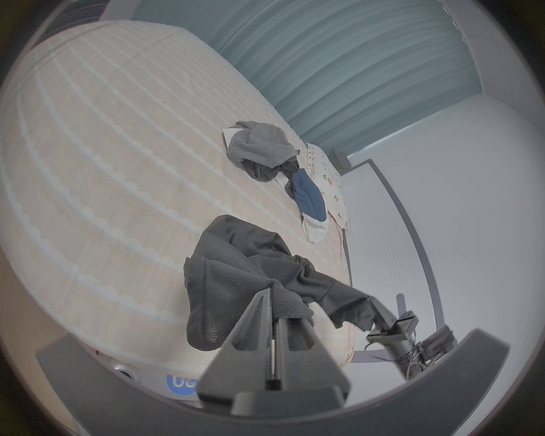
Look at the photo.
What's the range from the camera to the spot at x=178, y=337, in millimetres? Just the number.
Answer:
155
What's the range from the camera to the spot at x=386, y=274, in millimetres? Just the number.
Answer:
609
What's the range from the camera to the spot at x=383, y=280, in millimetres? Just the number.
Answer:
603
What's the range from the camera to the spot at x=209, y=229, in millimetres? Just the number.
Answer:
254
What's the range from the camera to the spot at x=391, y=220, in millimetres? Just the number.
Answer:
750
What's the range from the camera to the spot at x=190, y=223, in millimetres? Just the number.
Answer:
246
